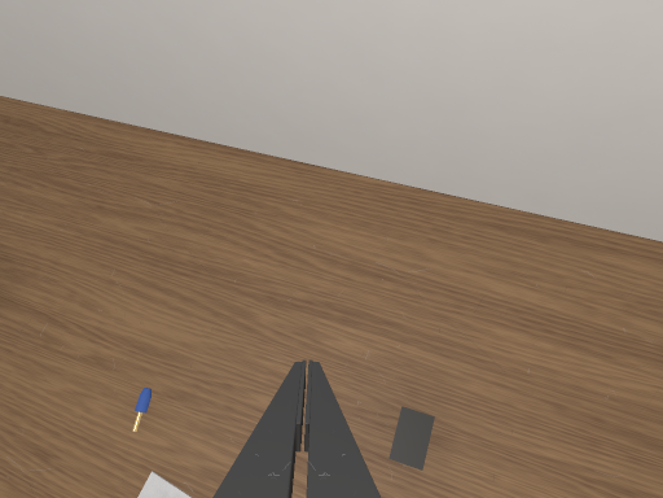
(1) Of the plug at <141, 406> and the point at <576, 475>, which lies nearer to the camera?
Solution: point at <576, 475>
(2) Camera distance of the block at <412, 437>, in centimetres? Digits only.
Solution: 37.3
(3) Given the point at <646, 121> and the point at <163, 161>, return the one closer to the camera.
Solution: point at <646, 121>
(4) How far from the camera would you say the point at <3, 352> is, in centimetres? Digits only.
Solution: 48.0
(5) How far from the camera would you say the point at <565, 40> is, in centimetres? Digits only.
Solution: 39.7
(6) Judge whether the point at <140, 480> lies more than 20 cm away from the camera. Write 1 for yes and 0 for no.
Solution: 1
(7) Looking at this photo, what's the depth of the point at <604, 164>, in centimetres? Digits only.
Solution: 53.4
